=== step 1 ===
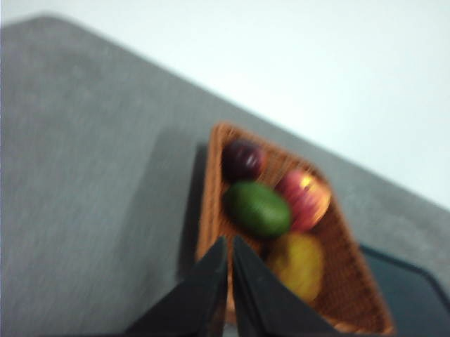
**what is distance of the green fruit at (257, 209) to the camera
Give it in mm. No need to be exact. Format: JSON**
{"value_mm": 347}

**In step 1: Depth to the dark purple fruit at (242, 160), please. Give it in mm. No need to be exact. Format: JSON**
{"value_mm": 411}

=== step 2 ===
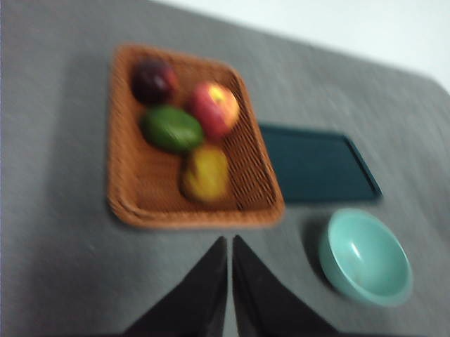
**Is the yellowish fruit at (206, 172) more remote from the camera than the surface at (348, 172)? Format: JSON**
{"value": false}

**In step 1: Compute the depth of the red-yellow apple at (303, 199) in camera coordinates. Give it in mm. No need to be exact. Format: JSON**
{"value_mm": 384}

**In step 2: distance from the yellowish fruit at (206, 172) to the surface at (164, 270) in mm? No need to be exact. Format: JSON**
{"value_mm": 115}

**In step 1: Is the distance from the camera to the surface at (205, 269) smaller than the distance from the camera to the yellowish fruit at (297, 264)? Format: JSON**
{"value": true}

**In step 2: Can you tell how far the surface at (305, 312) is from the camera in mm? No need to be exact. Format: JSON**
{"value_mm": 74}

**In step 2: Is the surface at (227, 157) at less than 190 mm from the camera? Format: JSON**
{"value": false}

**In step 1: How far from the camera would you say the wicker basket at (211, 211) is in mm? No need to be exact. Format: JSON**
{"value_mm": 290}

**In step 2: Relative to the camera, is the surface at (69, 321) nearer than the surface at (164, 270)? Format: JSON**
{"value": true}

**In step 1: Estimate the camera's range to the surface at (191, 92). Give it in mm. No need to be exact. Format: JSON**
{"value_mm": 669}

